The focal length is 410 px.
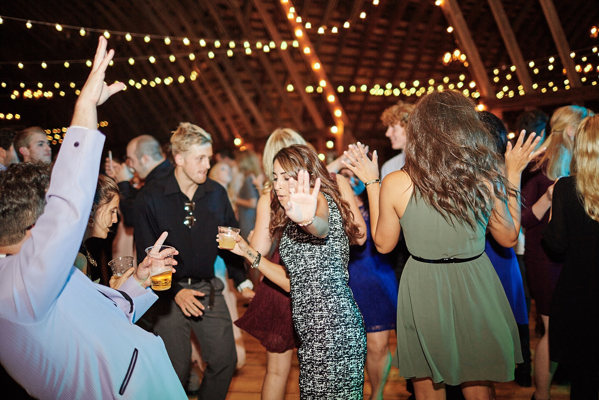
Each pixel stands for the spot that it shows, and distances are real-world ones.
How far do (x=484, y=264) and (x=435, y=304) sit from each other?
265mm

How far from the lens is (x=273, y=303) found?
2133mm

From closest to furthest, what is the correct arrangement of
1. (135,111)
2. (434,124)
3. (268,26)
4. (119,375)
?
(119,375) → (434,124) → (268,26) → (135,111)

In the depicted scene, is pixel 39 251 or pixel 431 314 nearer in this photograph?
pixel 39 251

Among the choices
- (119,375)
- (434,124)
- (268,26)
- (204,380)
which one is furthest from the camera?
(268,26)

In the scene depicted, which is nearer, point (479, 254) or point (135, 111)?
point (479, 254)

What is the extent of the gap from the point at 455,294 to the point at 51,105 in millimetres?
5264

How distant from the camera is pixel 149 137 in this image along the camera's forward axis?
3381 mm

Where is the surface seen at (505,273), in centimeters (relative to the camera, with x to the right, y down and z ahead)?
(108, 39, 214)

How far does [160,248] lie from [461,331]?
145 cm

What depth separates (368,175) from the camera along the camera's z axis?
79.3 inches

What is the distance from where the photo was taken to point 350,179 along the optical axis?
2.99 metres

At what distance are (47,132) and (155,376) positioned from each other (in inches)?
142

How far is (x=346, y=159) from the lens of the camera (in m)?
3.11

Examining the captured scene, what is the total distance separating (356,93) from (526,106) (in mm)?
3685

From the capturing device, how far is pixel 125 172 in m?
3.78

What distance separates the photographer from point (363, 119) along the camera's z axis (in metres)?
8.80

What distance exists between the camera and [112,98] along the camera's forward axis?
222 inches

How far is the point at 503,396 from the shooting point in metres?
2.57

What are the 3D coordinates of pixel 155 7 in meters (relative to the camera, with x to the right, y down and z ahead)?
(-2.48, -3.33, 7.08)

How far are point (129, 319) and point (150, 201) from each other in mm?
1118

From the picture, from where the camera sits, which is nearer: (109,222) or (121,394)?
(121,394)

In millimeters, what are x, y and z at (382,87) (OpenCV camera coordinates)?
(1676, -2267, 8266)
